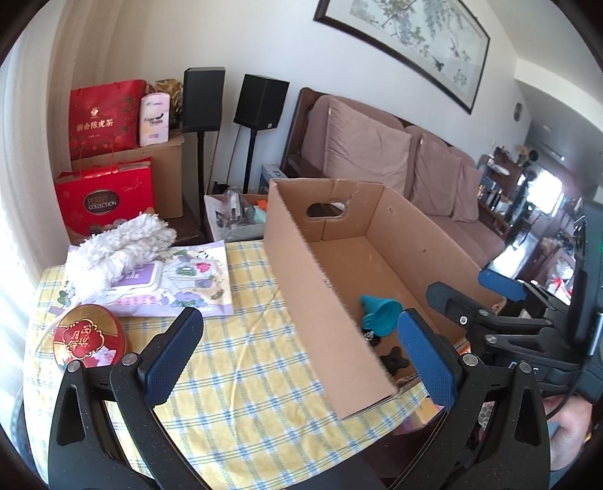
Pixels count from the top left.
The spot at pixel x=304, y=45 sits 30.9 inches from the camera.
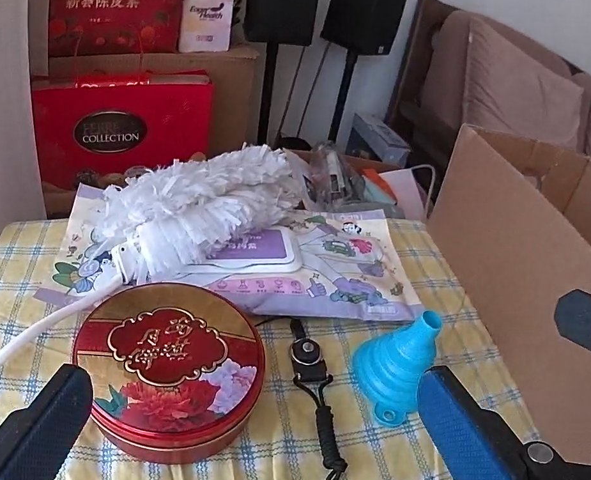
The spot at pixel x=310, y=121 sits 43.0 inches from the camera.
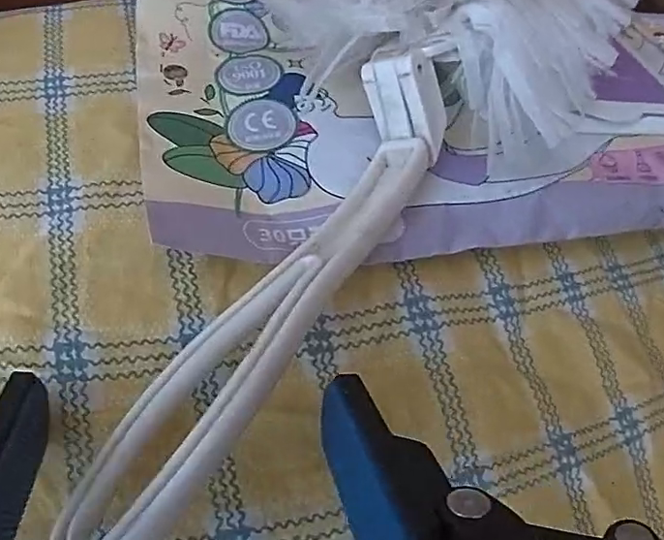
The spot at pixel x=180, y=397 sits 4.6 inches from the camera.
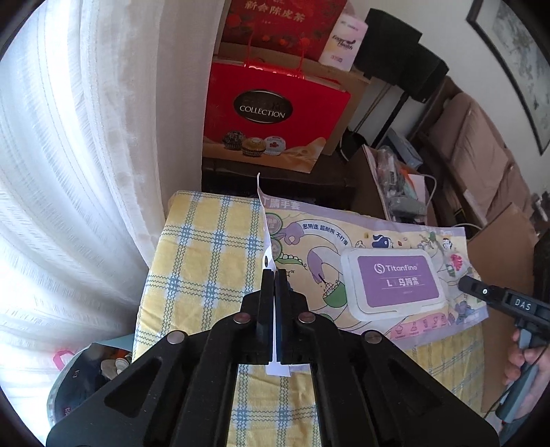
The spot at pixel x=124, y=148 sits 3.8 inches from the camera.
